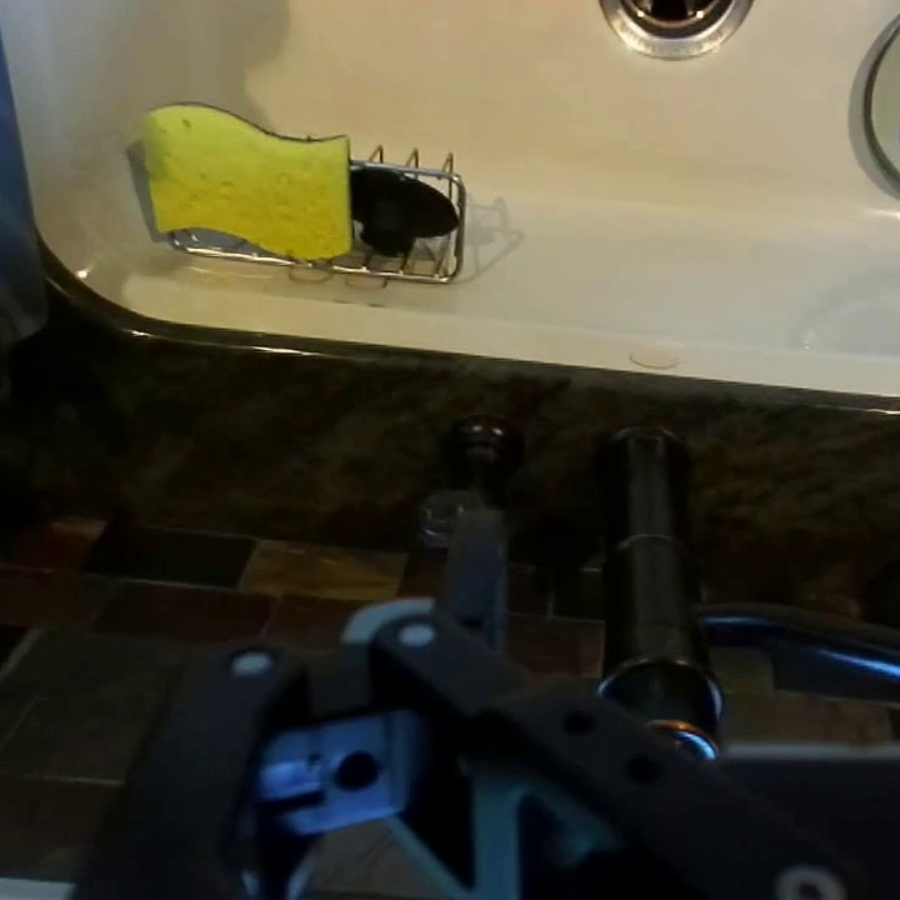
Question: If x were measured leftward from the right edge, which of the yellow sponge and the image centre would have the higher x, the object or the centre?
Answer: The object.

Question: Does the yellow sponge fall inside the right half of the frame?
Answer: No.

